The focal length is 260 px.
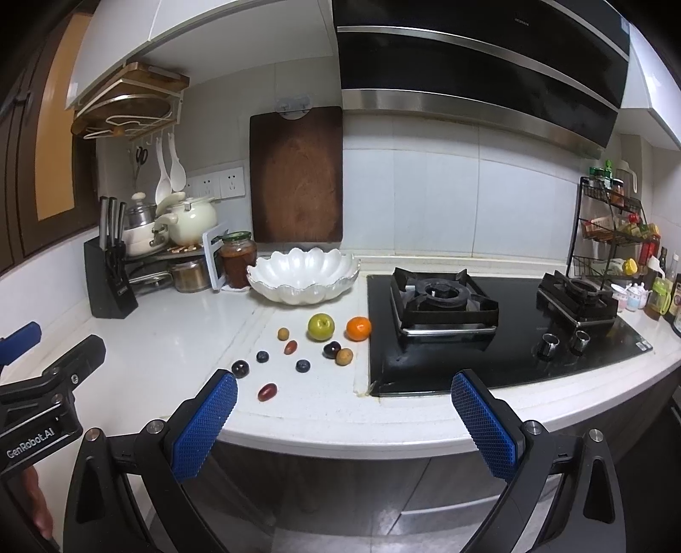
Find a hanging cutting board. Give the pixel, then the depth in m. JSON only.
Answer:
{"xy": [296, 176], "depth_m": 0.667}

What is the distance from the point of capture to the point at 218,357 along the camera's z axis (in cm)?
42.0

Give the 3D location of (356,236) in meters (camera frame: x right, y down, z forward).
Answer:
(0.035, -0.164, 0.762)

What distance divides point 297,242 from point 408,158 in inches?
16.06

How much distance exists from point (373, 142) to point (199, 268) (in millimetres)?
594

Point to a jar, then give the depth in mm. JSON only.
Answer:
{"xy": [237, 259], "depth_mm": 642}

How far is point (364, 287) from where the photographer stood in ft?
2.221

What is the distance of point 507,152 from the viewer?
1.974ft

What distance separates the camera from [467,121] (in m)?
0.575

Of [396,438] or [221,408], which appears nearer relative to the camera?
[221,408]

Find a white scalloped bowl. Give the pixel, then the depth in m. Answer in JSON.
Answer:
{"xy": [302, 276], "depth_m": 0.727}

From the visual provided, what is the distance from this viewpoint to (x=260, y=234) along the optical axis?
742 mm

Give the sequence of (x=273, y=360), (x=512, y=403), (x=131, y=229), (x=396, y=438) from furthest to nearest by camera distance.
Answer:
(x=131, y=229), (x=273, y=360), (x=512, y=403), (x=396, y=438)

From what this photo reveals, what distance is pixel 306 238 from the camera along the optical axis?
2.423 feet

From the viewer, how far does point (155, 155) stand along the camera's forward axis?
578mm

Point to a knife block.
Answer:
(108, 280)

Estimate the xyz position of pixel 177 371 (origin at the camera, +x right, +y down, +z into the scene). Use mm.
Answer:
(-289, 138, 375)

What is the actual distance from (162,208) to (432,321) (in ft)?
2.455

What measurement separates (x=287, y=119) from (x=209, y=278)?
1.653 feet

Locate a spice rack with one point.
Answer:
[613, 229]

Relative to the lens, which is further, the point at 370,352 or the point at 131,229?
the point at 131,229

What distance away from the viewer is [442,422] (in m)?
0.292

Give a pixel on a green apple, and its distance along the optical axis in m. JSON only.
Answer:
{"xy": [321, 327], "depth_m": 0.448}
